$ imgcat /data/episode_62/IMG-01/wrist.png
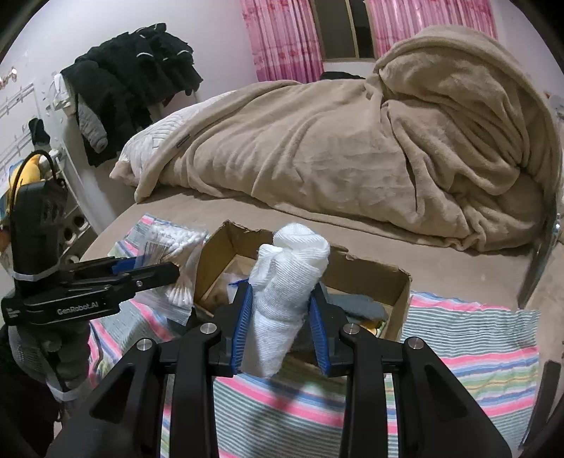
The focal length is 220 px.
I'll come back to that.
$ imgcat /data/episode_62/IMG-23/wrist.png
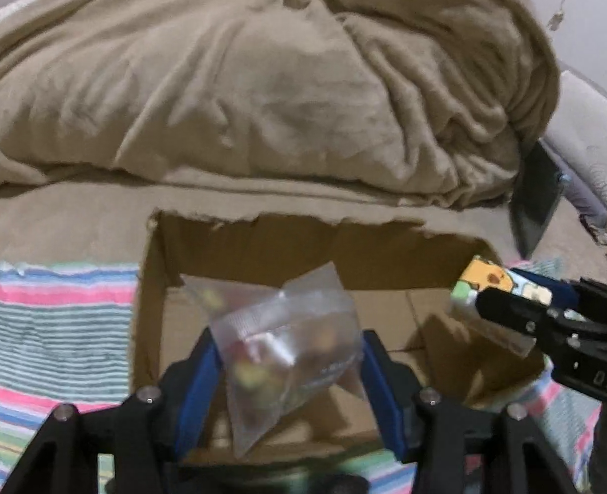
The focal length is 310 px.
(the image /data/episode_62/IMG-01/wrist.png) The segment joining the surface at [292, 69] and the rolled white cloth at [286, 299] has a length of 287.5 cm.
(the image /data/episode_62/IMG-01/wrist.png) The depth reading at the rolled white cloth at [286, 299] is 10.9 cm.
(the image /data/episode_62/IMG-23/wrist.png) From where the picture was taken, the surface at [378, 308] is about 23.1 cm away.
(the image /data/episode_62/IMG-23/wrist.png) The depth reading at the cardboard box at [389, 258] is 21.4 cm.
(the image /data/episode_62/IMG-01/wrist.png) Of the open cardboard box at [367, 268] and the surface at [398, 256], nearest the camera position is the open cardboard box at [367, 268].
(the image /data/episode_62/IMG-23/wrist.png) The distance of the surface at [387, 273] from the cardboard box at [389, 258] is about 1.7 cm.
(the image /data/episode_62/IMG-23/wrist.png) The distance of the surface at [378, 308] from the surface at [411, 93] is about 26.3 cm.
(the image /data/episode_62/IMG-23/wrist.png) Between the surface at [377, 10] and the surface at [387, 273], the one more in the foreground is the surface at [387, 273].
